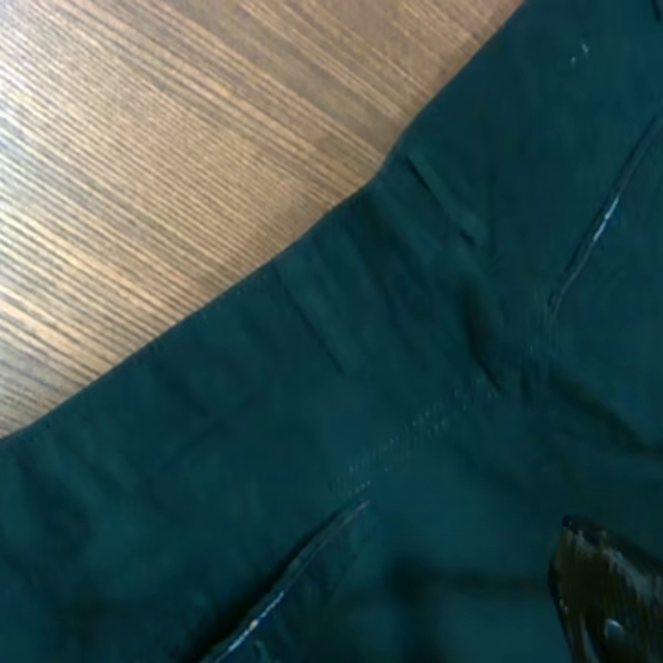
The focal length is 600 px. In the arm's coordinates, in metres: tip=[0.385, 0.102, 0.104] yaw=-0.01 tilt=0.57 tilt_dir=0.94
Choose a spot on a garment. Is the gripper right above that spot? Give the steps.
Garment: pixel (538, 343)
Where the gripper would land: (147, 431)
Gap right in the picture ≈ 0.166 m
Gap up in the picture ≈ 0.030 m
Picture right, in the arm's axes = (cos(yaw), sin(yaw)) = (cos(-0.01), sin(-0.01)) = (1.000, -0.010)
Picture up, in the arm's axes = (-sin(yaw), cos(yaw)) = (0.010, 1.000)
Move = gap right × picture right + gap up × picture up = 0.166 × (1.000, -0.010) + 0.030 × (0.010, 1.000) = (0.166, 0.028) m
New position = tip + move = (0.385, 0.102) + (0.166, 0.028) = (0.551, 0.130) m
Distance to move = √(0.166² + 0.028²) = 0.168 m
Lined up (within 0.02 m)? 0.168 ≥ 0.02, so no
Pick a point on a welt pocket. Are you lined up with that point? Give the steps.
Welt pocket: pixel (273, 634)
Where the gripper would land: (147, 431)
Gap right in the picture ≈ 0.046 m
Gap up in the picture ≈ -0.077 m
Picture right, in the arm's axes = (cos(yaw), sin(yaw)) = (cos(-0.01), sin(-0.01)) = (1.000, -0.010)
Picture up, in the arm's axes = (-sin(yaw), cos(yaw)) = (0.010, 1.000)
Move = gap right × picture right + gap up × picture up = 0.046 × (1.000, -0.010) + (-0.077) × (0.010, 1.000) = (0.045, -0.077) m
New position = tip + move = (0.385, 0.102) + (0.045, -0.077) = (0.430, 0.025) m
Distance to move = √(0.045² + (-0.077)²) = 0.089 m
Lined up (within 0.02 m)? 0.089 ≥ 0.02, so no
